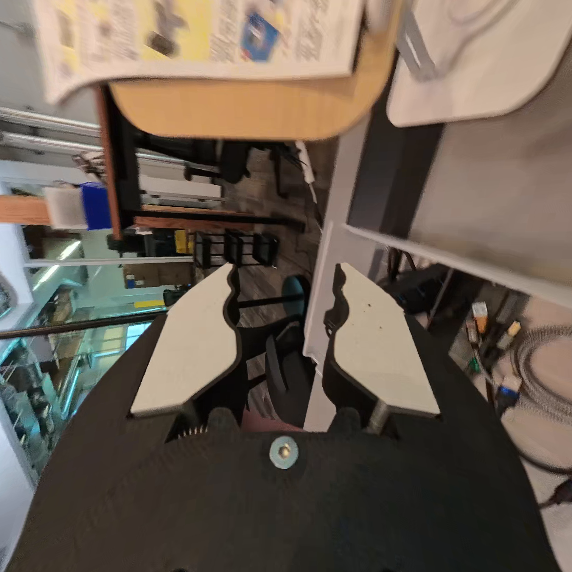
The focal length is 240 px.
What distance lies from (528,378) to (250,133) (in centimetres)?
32.8

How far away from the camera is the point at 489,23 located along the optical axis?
0.743ft

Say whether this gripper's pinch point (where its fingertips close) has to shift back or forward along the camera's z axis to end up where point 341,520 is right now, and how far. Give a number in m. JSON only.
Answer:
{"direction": "back", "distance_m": 0.102}

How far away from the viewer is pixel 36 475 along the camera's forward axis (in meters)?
2.79

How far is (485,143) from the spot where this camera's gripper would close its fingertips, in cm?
25.8

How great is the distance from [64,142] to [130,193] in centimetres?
291.2

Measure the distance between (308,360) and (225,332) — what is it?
110.1 cm

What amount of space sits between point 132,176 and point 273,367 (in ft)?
3.75

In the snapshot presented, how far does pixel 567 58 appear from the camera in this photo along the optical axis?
0.19 m

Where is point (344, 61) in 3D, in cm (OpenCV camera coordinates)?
(3.8, -14.6, 15.6)

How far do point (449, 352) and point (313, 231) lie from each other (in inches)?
59.93

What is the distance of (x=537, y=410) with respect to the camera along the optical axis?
22.1cm

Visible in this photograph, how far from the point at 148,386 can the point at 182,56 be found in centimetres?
24.7

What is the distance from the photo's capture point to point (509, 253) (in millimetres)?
229

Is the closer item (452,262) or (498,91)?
(452,262)

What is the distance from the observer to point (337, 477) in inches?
1.79

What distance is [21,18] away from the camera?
2579 millimetres

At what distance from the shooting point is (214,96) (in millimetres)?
193

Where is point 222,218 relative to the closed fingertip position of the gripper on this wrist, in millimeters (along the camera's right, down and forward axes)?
(-460, -481, 1598)

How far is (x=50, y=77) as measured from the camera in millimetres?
299

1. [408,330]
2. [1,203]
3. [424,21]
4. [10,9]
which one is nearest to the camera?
[408,330]

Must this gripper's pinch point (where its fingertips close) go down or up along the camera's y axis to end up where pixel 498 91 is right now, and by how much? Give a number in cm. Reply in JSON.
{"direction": "up", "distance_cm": 17.2}

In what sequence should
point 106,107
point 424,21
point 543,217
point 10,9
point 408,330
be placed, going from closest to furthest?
point 408,330 → point 543,217 → point 424,21 → point 106,107 → point 10,9

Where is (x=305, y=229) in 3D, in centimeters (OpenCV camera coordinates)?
(14.7, -42.7, 181.3)

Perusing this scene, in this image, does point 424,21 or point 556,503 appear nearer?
point 556,503

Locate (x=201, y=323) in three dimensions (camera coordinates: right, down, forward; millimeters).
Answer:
(-30, 14, 86)

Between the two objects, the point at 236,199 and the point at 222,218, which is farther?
the point at 236,199
